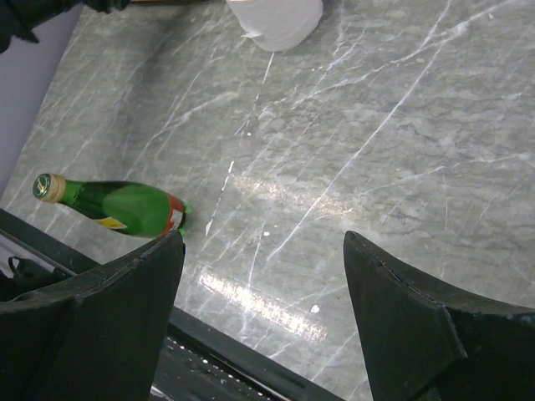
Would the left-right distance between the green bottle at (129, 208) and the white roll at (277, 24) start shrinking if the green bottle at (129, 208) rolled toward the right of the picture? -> yes
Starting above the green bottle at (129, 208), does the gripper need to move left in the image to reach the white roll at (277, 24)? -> no
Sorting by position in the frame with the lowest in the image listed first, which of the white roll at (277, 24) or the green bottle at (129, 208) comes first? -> the green bottle
